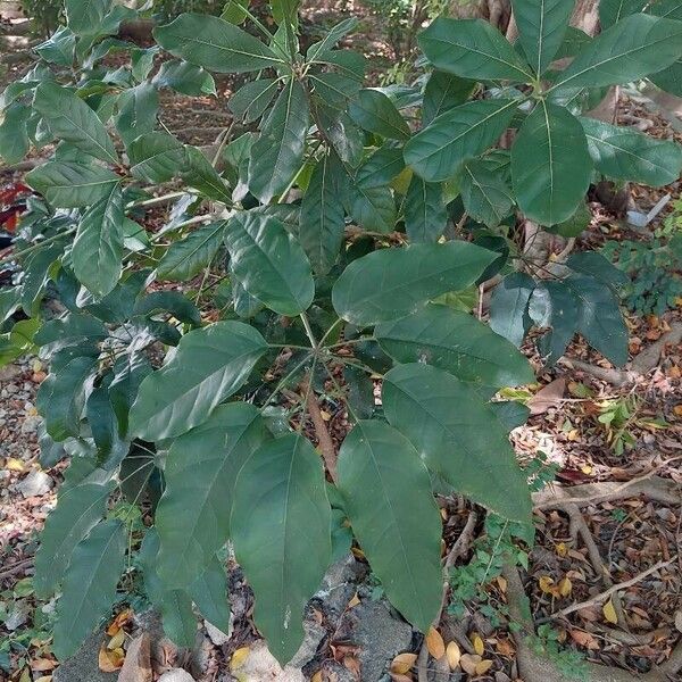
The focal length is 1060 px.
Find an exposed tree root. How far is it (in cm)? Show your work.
Position in the image: (609, 492)
Endpoints: (533, 498), (679, 488)
Span in pixels = sqrt((679 - 533)^2 + (498 - 488)^2) = 146 px
Physical span ≈ 25.5 cm
Depth = focal length * physical span / span in pixels = 1060 * 25.5 / 146 = 185.1 cm
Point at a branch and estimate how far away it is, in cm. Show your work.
Position in the image: (607, 592)
Endpoints: (539, 622), (676, 559)
Span in pixels = sqrt((676 - 539)^2 + (622 - 559)^2) = 151 px
Physical span ≈ 24.1 cm
Depth = focal length * physical span / span in pixels = 1060 * 24.1 / 151 = 169.2 cm
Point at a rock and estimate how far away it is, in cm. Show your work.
Position in the image: (377, 637)
Endpoints: (375, 601), (379, 681)
Span in pixels = sqrt((379 - 375)^2 + (681 - 601)^2) = 80 px
Physical span ≈ 12.3 cm
Depth = focal length * physical span / span in pixels = 1060 * 12.3 / 80 = 163.0 cm
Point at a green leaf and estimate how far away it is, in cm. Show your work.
Position in the image: (284, 540)
Endpoints: (282, 438), (282, 663)
Span in pixels = 663 - 438 = 225 px
Physical span ≈ 20.7 cm
Depth = focal length * physical span / span in pixels = 1060 * 20.7 / 225 = 97.5 cm
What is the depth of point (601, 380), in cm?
209.2
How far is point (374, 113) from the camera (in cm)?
115.1
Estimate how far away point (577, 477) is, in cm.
188.7
